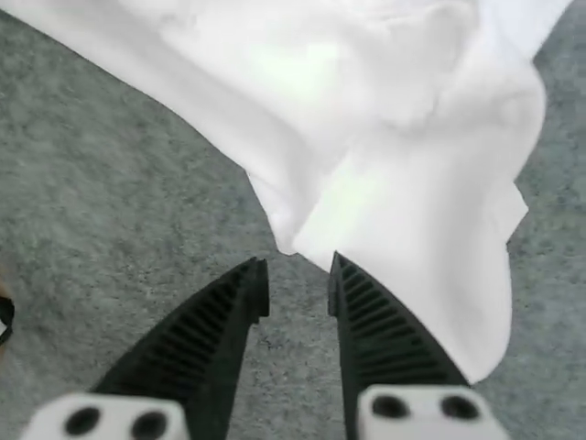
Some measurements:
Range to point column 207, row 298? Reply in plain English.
Seen from the camera, point column 207, row 298 lies at a depth of 11.2 centimeters.
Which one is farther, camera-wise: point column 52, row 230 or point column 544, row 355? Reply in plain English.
From the camera's viewpoint, the farther of point column 52, row 230 and point column 544, row 355 is point column 544, row 355.
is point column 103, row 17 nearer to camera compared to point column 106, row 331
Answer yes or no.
yes
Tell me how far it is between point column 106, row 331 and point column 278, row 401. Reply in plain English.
Point column 106, row 331 and point column 278, row 401 sit about 9.4 centimeters from each other.
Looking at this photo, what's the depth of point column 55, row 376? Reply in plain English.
Point column 55, row 376 lies at roughly 21.0 centimeters from the camera.
